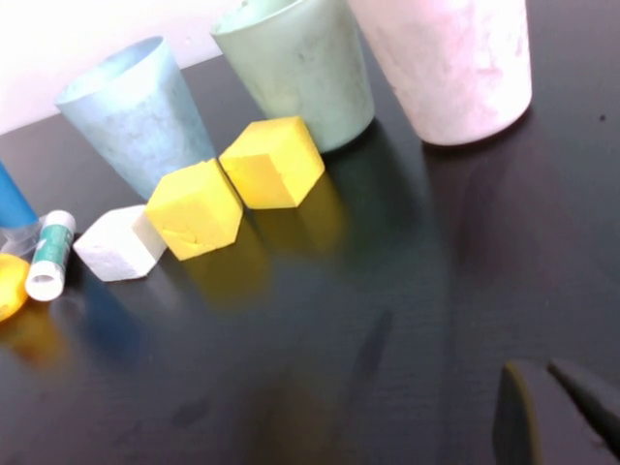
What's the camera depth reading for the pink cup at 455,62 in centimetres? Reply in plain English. I'd say 24.8 centimetres.
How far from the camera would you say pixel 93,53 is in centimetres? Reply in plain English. 73.4 centimetres from the camera.
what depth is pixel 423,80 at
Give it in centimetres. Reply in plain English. About 25.7 centimetres.
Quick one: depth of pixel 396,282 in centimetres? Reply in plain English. Estimated at 22.6 centimetres.
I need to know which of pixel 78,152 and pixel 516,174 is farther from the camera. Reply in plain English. Pixel 78,152 sits farther back.
